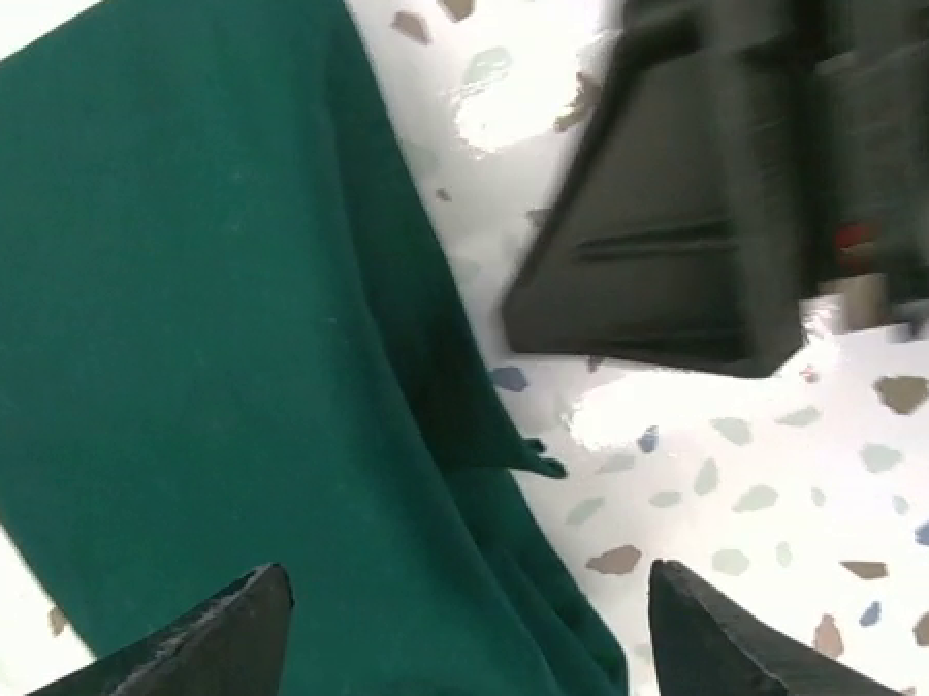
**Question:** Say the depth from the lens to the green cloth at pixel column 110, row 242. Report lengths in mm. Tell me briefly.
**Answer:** Looks like 256mm.

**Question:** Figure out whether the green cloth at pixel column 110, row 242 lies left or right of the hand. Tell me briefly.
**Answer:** Left, I think.

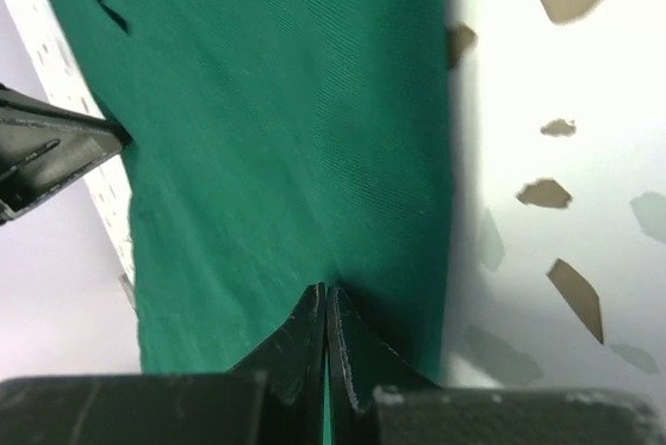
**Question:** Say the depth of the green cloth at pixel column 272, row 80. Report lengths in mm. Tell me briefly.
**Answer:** Looks like 132mm.

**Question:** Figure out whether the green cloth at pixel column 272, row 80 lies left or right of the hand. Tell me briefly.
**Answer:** Left, I think.

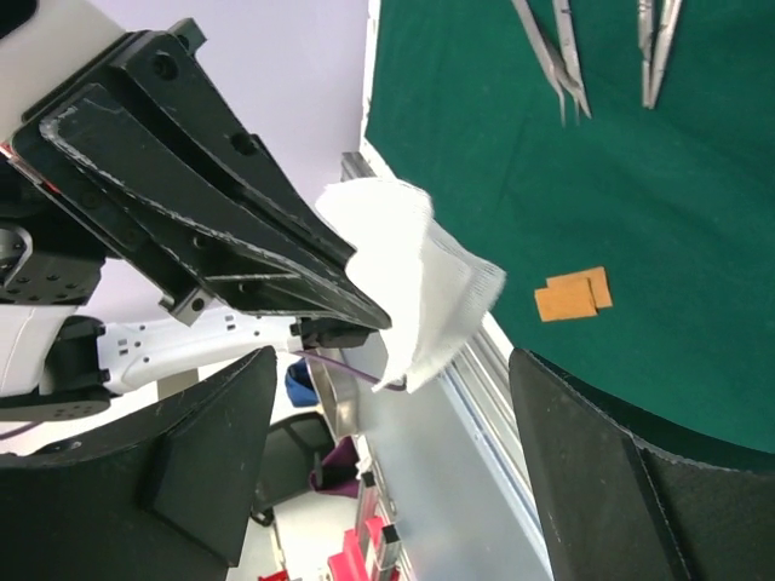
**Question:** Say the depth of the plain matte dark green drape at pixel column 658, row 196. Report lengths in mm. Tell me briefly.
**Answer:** Looks like 250mm.

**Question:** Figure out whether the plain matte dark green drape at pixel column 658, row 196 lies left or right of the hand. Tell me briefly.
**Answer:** Right, I think.

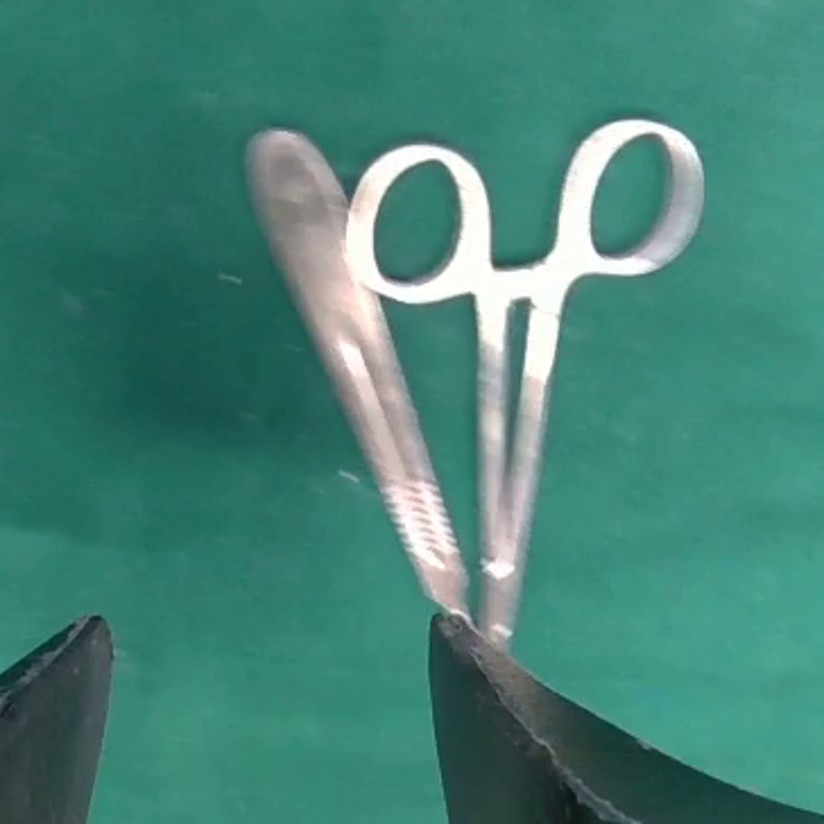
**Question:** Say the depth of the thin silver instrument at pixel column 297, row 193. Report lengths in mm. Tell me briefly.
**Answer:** Looks like 135mm.

